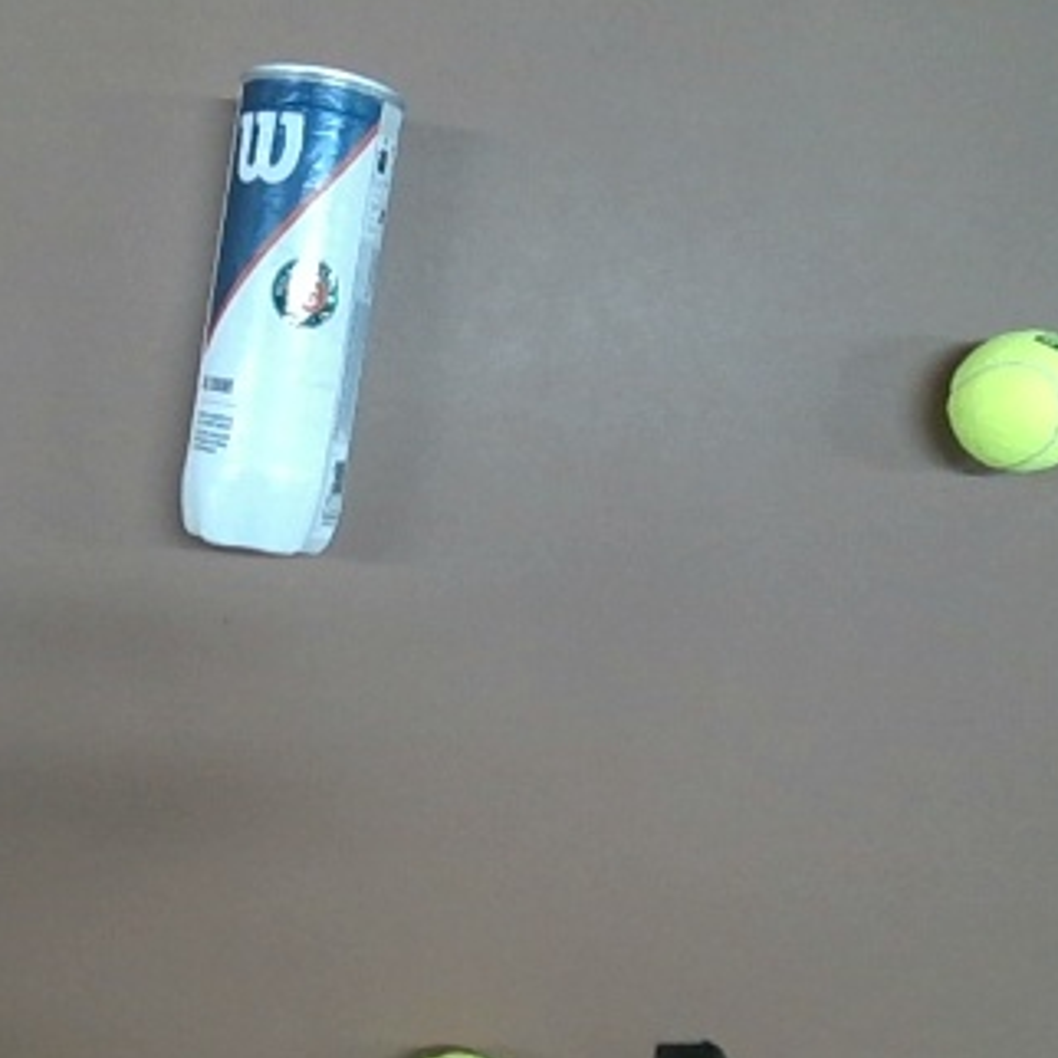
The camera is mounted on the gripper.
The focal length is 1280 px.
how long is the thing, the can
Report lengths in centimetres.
approximately 20.9 centimetres
